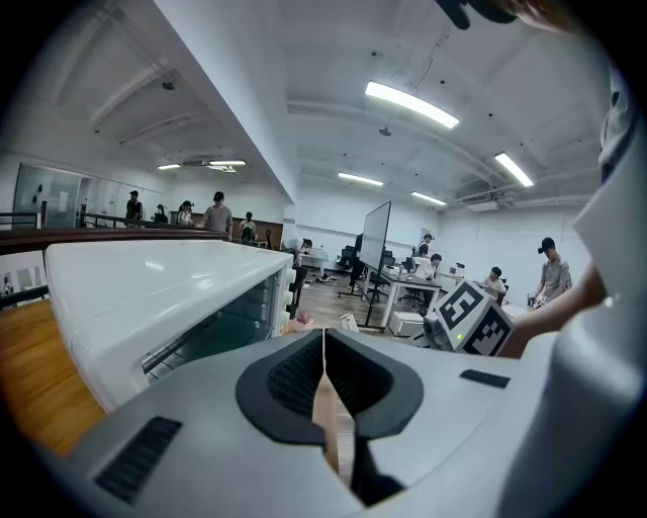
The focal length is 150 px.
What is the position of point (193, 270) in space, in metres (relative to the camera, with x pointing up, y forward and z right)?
(-0.015, 0.132, -0.132)

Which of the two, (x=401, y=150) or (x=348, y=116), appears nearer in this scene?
(x=348, y=116)

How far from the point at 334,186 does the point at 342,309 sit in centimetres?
395.3

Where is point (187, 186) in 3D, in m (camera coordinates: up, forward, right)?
(2.547, 4.235, -4.876)

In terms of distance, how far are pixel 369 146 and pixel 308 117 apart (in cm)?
153.0

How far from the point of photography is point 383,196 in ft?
15.932

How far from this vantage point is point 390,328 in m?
1.985

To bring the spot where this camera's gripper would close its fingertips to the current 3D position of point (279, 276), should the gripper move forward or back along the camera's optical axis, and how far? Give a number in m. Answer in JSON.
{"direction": "forward", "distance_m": 0.243}

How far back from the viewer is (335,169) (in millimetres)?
4337

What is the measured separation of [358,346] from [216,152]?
559.7 centimetres

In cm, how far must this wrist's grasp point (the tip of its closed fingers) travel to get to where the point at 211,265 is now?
15.7

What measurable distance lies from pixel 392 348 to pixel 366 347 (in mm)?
14

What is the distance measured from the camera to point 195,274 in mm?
122

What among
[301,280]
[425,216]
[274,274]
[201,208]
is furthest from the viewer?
[425,216]

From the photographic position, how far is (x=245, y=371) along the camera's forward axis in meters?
0.053

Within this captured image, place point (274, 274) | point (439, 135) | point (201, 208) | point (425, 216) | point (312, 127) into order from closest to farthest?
1. point (274, 274)
2. point (439, 135)
3. point (312, 127)
4. point (201, 208)
5. point (425, 216)

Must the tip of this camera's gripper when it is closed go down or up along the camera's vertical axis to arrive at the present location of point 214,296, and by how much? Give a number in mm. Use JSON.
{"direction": "up", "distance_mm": 22}

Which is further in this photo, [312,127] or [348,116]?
[312,127]

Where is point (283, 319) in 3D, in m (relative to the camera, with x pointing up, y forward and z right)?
(-0.173, 0.395, -0.103)

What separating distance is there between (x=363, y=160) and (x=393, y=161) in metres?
0.812

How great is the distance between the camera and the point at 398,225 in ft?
16.501

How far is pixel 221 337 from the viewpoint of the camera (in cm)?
34.3

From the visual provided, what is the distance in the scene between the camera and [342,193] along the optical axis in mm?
4831

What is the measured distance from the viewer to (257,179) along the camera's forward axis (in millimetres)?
4652

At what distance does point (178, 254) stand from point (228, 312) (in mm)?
250

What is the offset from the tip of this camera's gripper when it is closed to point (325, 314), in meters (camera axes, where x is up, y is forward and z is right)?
(-0.841, 2.157, 0.053)

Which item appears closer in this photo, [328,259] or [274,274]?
[274,274]
